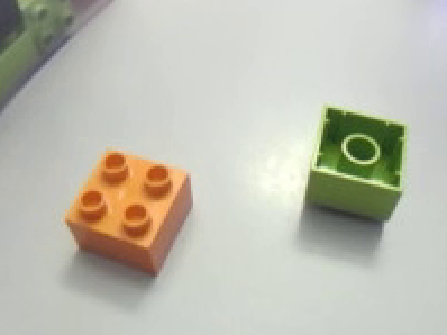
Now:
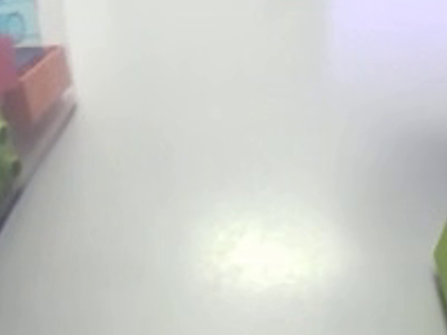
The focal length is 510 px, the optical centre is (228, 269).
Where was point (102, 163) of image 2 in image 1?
[131, 29]
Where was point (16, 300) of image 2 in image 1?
[43, 102]
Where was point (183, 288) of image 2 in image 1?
[147, 117]
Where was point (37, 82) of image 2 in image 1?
out of view
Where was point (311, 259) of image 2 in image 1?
[237, 119]
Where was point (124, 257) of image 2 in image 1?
[120, 90]
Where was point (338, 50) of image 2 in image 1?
out of view
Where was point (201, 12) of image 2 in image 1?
out of view
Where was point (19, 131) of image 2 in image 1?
out of view
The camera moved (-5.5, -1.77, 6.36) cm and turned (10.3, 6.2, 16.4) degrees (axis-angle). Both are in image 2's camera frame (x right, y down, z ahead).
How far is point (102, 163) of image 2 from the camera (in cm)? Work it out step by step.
In image 1: (131, 29)
Lens distortion: too large to triangulate
Depth by eye ≈ 17.8 cm
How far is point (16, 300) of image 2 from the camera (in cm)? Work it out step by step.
In image 1: (43, 102)
Lens distortion: too large to triangulate
Depth by eye ≈ 14.5 cm
